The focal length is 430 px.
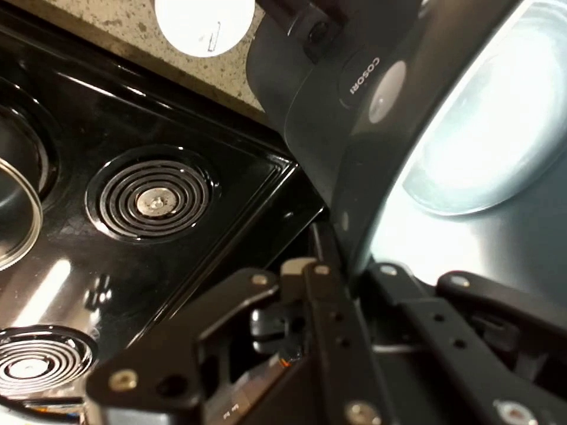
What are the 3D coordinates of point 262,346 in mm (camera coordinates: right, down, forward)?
(-6, 38, 122)

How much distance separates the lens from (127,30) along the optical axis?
49.0 centimetres

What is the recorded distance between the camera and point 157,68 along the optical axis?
533mm

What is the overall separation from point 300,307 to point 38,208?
398 millimetres

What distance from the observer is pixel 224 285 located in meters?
0.118

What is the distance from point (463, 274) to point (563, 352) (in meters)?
0.031

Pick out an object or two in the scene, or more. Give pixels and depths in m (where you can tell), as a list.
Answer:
- airfryer (314,101): 0.423 m
- bowl wall (556,253)

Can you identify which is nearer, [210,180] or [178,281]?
[210,180]

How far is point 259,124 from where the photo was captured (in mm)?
630

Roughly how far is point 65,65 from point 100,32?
2.60 inches

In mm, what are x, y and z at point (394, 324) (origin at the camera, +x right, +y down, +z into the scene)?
(29, 29, 115)

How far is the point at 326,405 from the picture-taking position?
0.071 metres

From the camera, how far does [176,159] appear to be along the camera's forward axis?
57.1 centimetres

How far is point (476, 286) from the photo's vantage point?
122mm

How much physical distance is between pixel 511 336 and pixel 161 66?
1.695 ft

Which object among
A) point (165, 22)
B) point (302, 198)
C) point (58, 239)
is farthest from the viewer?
point (302, 198)

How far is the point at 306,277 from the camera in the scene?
0.409 ft
